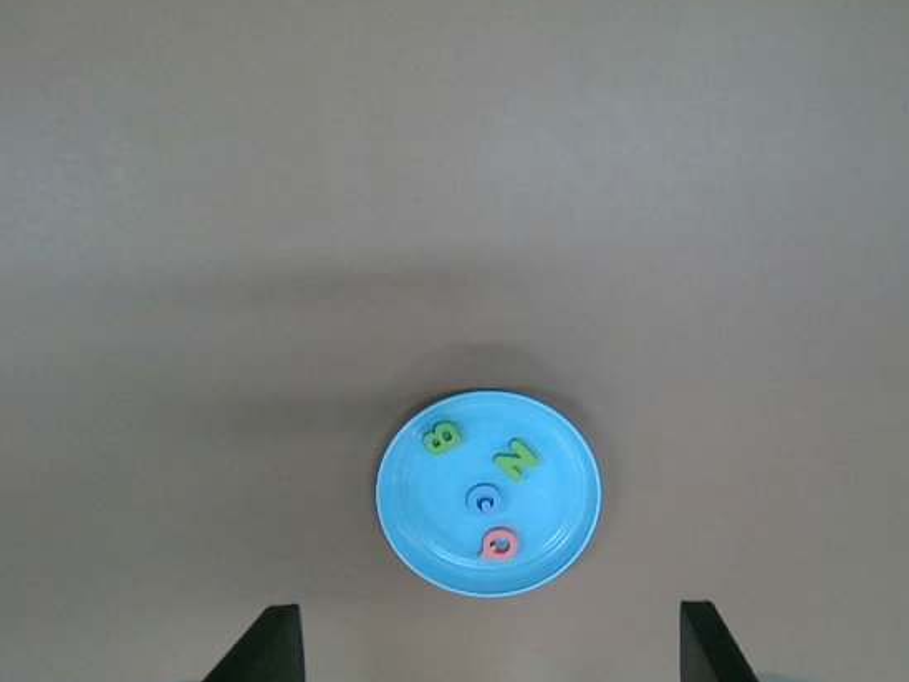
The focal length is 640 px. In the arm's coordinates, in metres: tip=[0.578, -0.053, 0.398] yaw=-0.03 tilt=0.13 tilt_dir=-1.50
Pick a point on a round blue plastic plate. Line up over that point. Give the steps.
Round blue plastic plate: pixel (487, 490)
Going straight down, the gripper lands at: (509, 336)
Offset right in the picture ≈ -0.023 m
Offset up in the picture ≈ -0.139 m
Picture right, in the arm's axes = (cos(yaw), sin(yaw)) = (cos(-0.03), sin(-0.03)) = (1.000, -0.030)
Picture up, in the arm's axes = (-sin(yaw), cos(yaw)) = (0.030, 1.000)
Move = offset right × picture right + offset up × picture up = -0.023 × (1.000, -0.030) + (-0.139) × (0.030, 1.000) = (-0.027, -0.138) m
New position = tip + move = (0.578, -0.053) + (-0.027, -0.138) = (0.551, -0.191) m
Distance to move = √((-0.027)² + (-0.138)²) = 0.141 m
Lined up to begin with (within 0.02 m)? 0.141 ≥ 0.02, so no
